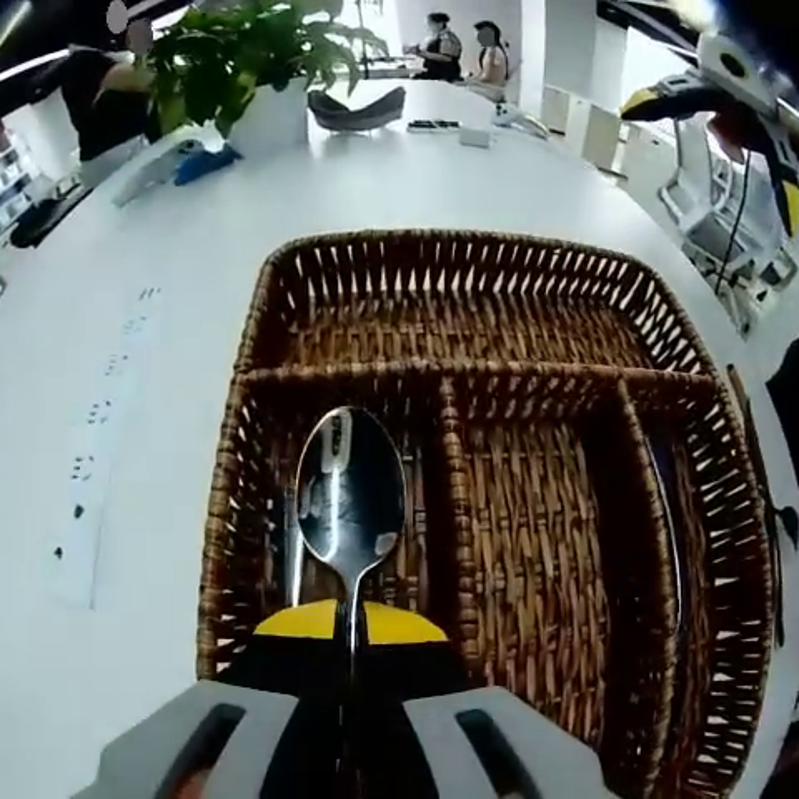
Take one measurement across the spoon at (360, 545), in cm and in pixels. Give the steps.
Actual size ~ 2.8 cm
Edge pixels: (307, 545), (393, 545)
Apparent size = 393 - 307 = 86 px
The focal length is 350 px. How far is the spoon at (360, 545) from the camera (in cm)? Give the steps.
Distance from the camera = focal length * actual size / apparent size = 350 * 2.8 / 86 = 11.4 cm
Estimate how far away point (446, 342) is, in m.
0.188
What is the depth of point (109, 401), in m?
0.207
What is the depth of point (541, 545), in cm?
13.2
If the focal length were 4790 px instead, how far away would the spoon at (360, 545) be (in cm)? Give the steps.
Distance from the camera = focal length * actual size / apparent size = 4790 * 2.8 / 86 = 156.0 cm
